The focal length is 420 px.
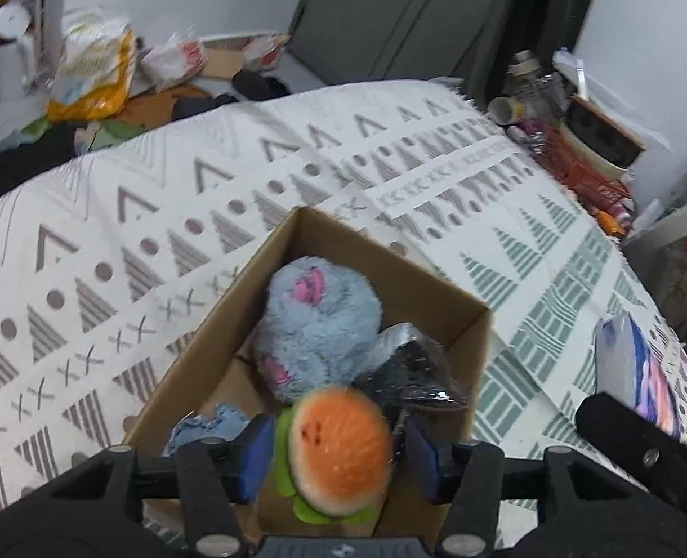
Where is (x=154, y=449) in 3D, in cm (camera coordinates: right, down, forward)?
(-9.9, 8.6, 18.9)

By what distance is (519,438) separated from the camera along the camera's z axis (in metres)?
0.330

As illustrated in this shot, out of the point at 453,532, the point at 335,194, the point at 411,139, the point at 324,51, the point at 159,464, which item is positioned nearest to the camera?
the point at 453,532

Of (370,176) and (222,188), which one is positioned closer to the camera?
(222,188)

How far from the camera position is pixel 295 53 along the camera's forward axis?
4.975 ft

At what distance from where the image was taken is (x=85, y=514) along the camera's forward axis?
5.6 centimetres

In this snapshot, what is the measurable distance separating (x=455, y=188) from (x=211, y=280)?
12.91 inches

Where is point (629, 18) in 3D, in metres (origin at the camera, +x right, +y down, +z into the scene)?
(0.714, -0.686, 0.720)

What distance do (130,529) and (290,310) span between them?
20.4 cm

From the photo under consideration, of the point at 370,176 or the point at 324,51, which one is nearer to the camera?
the point at 370,176

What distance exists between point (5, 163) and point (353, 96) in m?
0.736

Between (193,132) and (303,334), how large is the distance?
0.280 metres

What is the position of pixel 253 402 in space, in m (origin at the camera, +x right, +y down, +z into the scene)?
(-0.063, 0.085, 0.279)

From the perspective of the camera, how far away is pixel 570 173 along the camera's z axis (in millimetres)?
635

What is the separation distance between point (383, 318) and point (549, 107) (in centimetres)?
69.6

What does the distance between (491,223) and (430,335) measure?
251 millimetres

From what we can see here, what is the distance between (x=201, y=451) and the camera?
3.54 inches

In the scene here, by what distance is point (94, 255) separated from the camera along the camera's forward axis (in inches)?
11.68

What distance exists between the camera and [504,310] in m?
0.421

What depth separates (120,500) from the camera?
0.210 ft

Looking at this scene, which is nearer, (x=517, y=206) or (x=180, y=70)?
(x=517, y=206)

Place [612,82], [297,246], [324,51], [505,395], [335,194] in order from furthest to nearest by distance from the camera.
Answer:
[324,51]
[612,82]
[335,194]
[505,395]
[297,246]

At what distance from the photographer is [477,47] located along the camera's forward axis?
0.708 meters
